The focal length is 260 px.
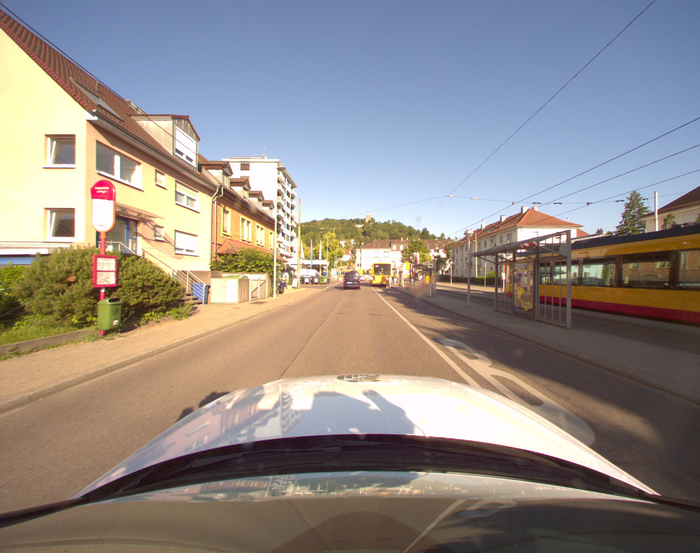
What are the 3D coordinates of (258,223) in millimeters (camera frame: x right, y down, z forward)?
(-9793, -5178, 26593)

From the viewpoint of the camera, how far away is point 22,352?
475cm

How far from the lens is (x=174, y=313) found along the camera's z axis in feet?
27.9

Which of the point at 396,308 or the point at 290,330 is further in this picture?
the point at 396,308

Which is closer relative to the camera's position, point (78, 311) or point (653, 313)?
point (78, 311)

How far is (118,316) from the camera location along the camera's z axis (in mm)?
6171

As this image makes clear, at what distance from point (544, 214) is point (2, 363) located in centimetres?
6029

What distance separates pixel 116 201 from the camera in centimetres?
621

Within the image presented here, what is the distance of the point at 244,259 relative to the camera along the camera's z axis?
59.5ft

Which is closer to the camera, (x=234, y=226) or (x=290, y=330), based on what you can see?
(x=290, y=330)

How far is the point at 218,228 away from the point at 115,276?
13.7m

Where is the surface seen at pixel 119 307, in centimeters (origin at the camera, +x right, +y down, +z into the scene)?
(-561, 77, 624)

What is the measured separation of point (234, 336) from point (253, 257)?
11.8 meters

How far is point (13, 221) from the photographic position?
9.99 metres

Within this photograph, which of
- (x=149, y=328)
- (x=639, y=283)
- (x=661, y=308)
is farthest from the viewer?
(x=639, y=283)

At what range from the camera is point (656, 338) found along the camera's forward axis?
6678mm

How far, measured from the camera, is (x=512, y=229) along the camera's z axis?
47138 millimetres

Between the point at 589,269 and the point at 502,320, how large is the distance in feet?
21.8

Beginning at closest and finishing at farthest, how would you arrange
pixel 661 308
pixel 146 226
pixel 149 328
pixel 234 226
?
pixel 149 328
pixel 661 308
pixel 146 226
pixel 234 226

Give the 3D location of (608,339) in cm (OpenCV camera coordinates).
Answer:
(583, 146, 602)

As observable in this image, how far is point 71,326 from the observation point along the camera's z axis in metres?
5.86

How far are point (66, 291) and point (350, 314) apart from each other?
824cm

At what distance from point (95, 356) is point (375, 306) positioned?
410 inches
